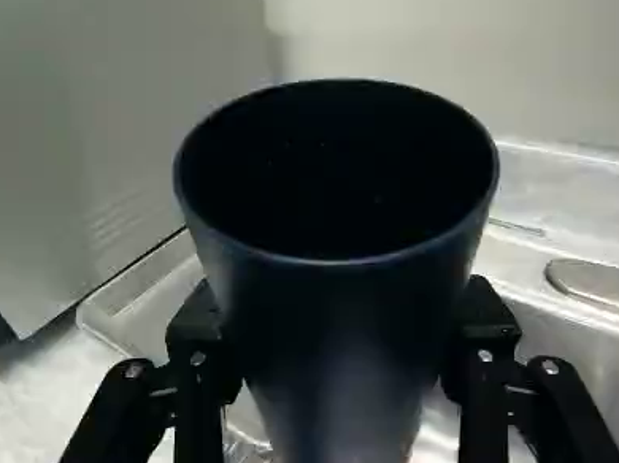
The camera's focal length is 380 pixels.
Q: Given point (269, 271) and point (573, 355), return the one farther from the camera. Use a full sentence.
A: When point (269, 271) and point (573, 355) are compared by camera distance, the farther is point (573, 355).
Q: Which one is less deep in the scene, point (159, 132) or point (26, 100)? Use a full sentence.
A: Of point (159, 132) and point (26, 100), the shallower in depth is point (26, 100).
Q: If you measured straight from point (269, 271) to point (3, 290) with a ruler, what would you get in meters? Tell me briefly.
A: As the crow flies, point (269, 271) to point (3, 290) is 0.307 m.
Q: Need depth of point (269, 295) from the camera. Give it in meters. Tell me briefly.
A: The photo places point (269, 295) at a depth of 0.079 m.
Q: Find the depth of point (3, 290). Give it in meters. Tell me briefly.
A: Point (3, 290) has a depth from the camera of 0.292 m.
Q: Would you say point (18, 455) lies more than 0.6 m from where the camera is? Yes or no?
A: No
Q: How far do you reckon point (26, 100) is from point (159, 132) in meters? Use a full sentence.
A: The vector from point (26, 100) to point (159, 132) has a length of 0.107 m.
